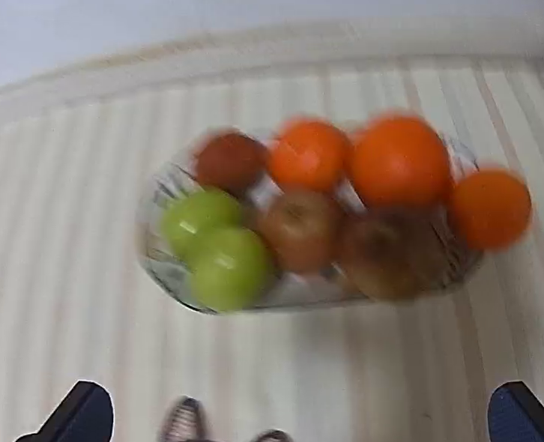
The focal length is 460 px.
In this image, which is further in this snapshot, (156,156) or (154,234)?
(156,156)

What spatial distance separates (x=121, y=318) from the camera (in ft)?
1.13

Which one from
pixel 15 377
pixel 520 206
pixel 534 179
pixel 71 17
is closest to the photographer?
pixel 520 206

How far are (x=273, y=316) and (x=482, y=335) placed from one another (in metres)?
0.15

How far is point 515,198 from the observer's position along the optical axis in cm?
27.5

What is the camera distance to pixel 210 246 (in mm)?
286

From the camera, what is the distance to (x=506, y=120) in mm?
403

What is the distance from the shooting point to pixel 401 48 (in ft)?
1.44

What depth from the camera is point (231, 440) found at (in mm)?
287

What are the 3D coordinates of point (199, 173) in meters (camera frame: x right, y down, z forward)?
(-0.055, -0.036, 0.345)

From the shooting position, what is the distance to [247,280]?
0.921 feet

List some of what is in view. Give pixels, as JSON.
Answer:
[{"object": "clear glass bowl", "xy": [175, 277]}]

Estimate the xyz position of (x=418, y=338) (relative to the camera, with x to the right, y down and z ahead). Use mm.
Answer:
(104, 83, 308)

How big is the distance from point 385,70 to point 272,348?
0.31 m

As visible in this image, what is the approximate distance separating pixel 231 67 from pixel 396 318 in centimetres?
29.9

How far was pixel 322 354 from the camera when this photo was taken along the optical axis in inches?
12.25

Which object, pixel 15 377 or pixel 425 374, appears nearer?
pixel 425 374

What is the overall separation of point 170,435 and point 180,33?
1.208 feet
